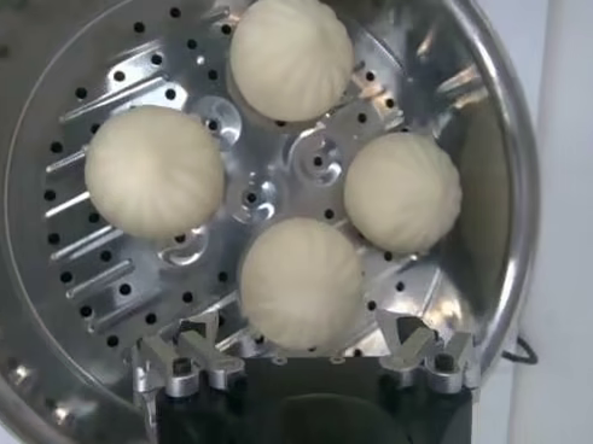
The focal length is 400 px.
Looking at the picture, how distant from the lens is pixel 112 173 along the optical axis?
7.65 inches

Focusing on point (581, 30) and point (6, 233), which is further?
point (581, 30)

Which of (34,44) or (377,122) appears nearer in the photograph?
(34,44)

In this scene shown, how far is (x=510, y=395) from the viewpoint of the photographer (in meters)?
0.453

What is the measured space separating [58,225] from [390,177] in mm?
194

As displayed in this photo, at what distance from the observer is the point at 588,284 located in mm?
426

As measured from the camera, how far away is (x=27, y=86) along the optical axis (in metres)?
0.219

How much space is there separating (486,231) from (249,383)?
16.1 centimetres

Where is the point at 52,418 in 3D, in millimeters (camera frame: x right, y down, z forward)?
(-122, 98, 191)

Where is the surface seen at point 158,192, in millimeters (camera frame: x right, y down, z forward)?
(-70, -15, 199)

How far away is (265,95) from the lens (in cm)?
23.2

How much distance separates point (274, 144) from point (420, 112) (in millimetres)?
99

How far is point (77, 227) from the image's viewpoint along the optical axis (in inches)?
8.98

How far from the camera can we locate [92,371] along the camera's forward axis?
221 mm

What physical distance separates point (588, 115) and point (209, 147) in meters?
0.448

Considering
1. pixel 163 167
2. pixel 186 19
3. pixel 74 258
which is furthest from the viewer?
pixel 186 19

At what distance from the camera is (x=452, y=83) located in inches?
9.59

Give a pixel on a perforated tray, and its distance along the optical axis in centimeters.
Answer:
(73, 261), 22.6 centimeters
